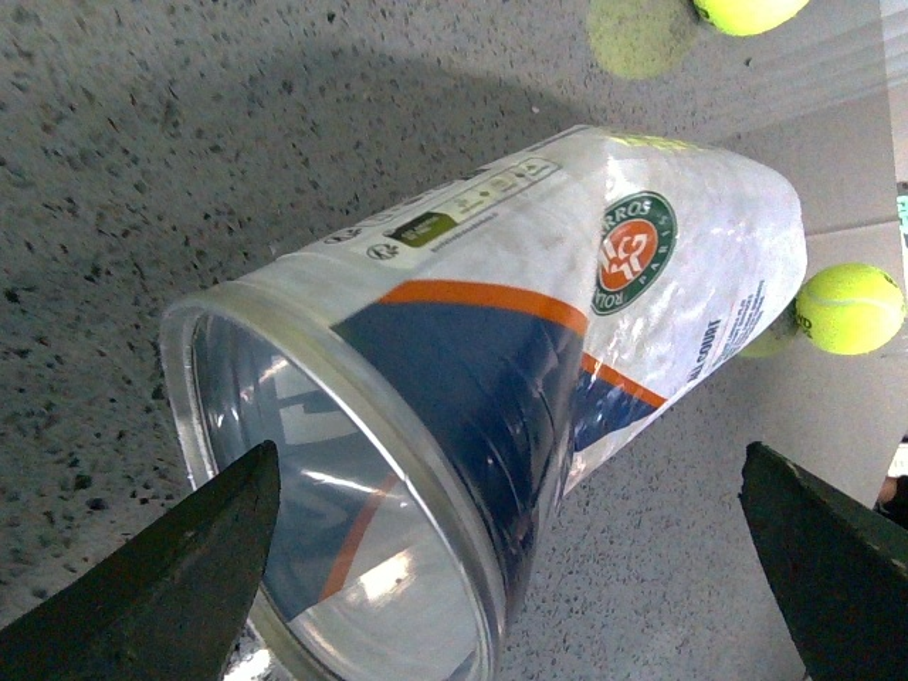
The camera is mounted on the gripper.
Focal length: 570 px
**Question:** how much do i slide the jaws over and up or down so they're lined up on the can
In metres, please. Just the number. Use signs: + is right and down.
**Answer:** 0.000, -0.032

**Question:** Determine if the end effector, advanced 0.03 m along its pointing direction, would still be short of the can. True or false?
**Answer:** false

